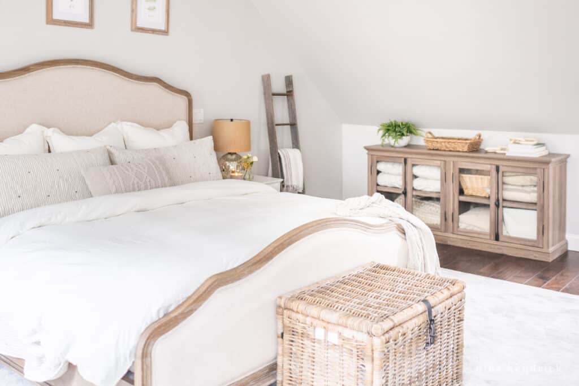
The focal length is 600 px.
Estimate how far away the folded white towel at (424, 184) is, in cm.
500.0
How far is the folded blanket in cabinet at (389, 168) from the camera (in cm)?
523.4
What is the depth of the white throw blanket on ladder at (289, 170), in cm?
508.2
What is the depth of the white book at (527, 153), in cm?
444.9
